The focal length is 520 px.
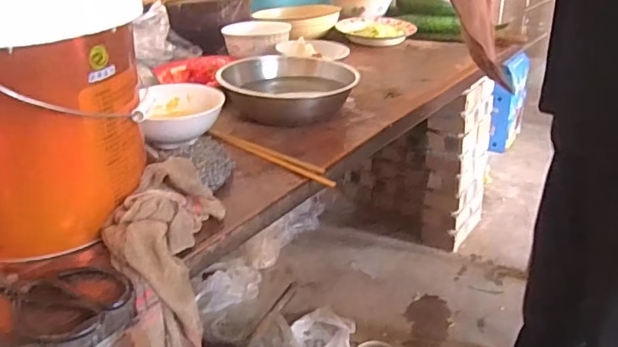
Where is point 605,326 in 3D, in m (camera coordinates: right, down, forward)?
(0.413, 0.212, 0.720)

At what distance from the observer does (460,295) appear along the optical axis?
1.424 m

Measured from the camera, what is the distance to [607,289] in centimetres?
69.6

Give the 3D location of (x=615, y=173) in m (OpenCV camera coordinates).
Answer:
(0.375, 0.000, 0.634)

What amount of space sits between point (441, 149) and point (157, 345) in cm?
114.0

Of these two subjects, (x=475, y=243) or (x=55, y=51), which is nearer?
(x=55, y=51)

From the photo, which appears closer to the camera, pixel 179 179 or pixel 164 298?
pixel 164 298

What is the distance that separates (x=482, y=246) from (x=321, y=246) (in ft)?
1.689

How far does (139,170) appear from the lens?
1.952 ft

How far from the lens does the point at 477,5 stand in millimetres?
916

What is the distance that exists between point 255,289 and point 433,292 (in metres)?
0.494

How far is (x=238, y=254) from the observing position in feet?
4.773

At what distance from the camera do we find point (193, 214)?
1.952 ft

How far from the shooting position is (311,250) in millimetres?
1599

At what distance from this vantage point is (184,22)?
1.151 meters

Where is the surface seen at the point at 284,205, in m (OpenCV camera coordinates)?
(-0.033, 0.043, 0.680)

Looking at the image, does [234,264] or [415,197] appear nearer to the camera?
[234,264]

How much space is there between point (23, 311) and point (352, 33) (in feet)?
3.544

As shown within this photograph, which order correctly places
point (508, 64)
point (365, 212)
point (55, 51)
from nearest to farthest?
point (55, 51) → point (365, 212) → point (508, 64)

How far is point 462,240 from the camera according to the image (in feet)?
5.396

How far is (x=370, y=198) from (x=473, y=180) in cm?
37.4

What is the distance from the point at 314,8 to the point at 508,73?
1.193 metres

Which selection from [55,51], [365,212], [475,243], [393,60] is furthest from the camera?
[365,212]
